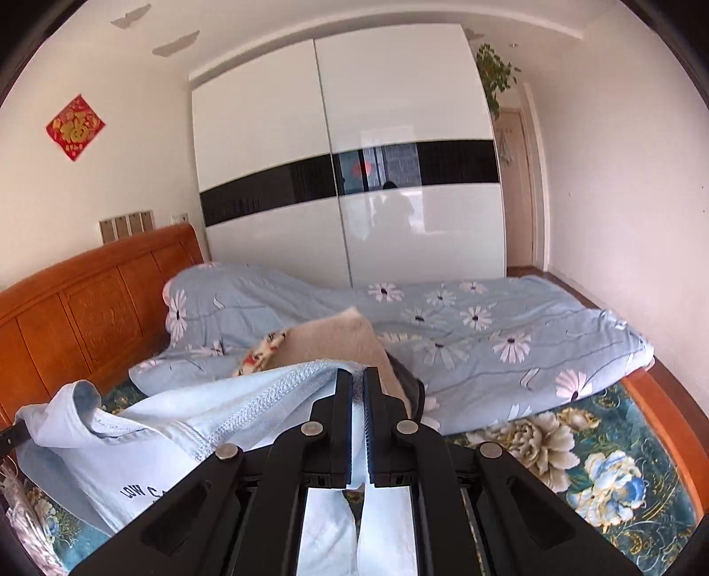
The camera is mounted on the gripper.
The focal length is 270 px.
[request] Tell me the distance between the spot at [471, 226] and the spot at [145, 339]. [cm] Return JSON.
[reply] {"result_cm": 192.3}
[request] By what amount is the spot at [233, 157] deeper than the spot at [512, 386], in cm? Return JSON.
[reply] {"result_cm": 96.1}
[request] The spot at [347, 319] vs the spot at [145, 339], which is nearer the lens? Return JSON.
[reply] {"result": "spot at [347, 319]"}
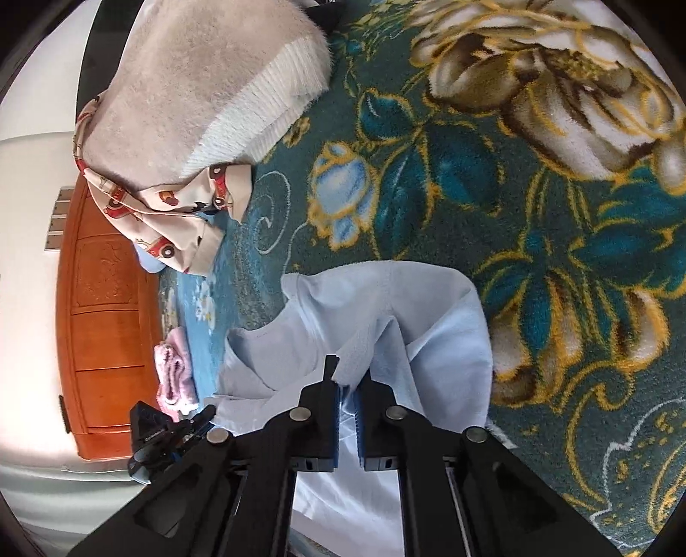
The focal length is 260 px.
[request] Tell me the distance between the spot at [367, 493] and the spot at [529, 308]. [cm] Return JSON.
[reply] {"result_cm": 14.0}
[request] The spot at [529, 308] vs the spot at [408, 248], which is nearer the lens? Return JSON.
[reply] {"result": "spot at [529, 308]"}
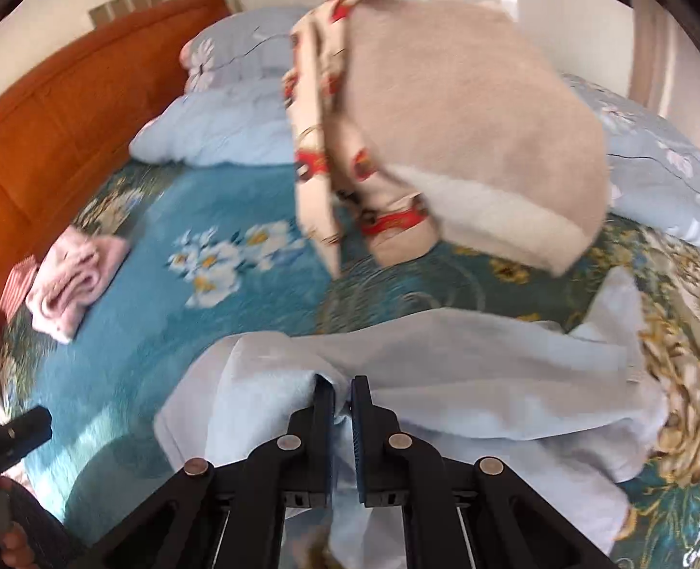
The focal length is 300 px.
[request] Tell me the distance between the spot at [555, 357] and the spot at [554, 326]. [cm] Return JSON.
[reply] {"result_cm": 5.5}
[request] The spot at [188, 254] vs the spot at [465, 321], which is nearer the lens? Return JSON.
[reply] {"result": "spot at [465, 321]"}
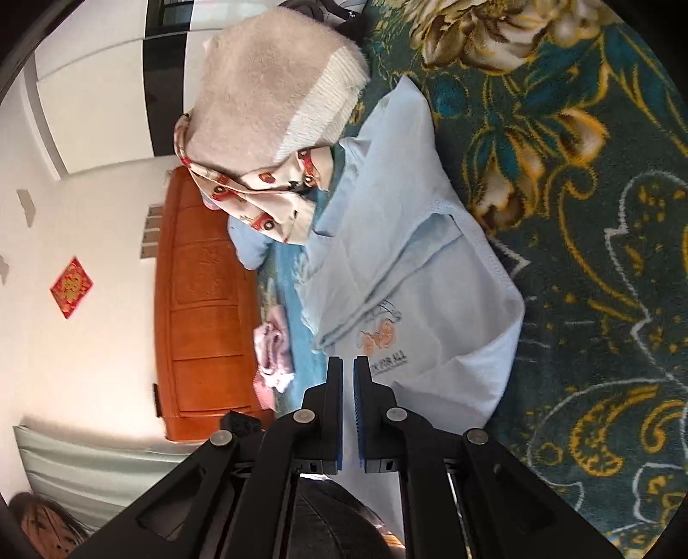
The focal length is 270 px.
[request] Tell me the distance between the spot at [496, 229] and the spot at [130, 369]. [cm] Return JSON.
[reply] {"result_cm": 162.8}
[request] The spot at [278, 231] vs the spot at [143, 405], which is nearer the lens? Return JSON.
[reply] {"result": "spot at [278, 231]"}
